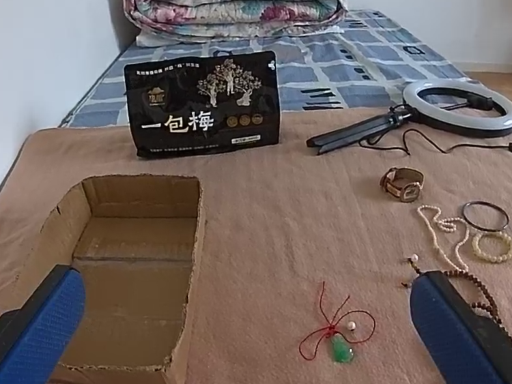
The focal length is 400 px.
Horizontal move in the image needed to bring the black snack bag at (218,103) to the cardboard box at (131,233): left.
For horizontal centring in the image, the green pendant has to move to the left.
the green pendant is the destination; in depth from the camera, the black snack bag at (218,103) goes closer
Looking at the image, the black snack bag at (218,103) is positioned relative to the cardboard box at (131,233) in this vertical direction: up.
